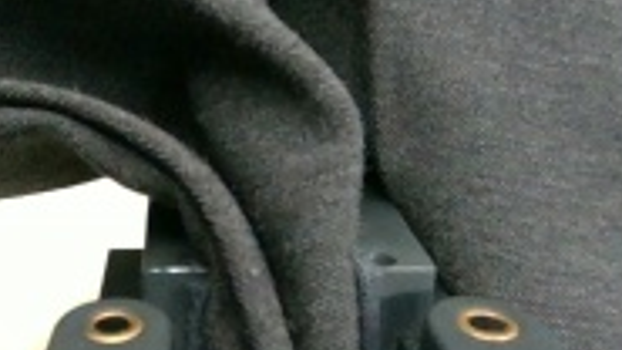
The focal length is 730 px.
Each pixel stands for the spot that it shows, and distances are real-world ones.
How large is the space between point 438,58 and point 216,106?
25 mm

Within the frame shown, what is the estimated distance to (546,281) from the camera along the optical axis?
0.084 m

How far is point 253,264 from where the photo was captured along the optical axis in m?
0.075

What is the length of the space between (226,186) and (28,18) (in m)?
0.032

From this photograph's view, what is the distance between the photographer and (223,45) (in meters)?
0.079

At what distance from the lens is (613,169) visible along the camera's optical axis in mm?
88

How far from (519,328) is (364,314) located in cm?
1.4

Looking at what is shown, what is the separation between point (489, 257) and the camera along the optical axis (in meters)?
0.083

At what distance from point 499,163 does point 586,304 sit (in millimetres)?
18

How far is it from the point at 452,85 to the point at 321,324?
0.031m

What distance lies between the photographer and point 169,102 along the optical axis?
85 mm

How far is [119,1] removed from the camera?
8.0cm

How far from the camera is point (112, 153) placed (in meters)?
0.076

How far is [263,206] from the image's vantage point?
76mm

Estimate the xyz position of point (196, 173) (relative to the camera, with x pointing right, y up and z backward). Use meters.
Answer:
(-0.012, 0.000, -0.076)

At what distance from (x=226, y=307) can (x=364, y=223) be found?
0.018 metres

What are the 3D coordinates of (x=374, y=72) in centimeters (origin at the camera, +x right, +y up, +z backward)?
(0.7, 1.1, -8.2)

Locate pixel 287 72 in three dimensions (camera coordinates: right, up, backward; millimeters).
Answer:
(-3, 11, -77)
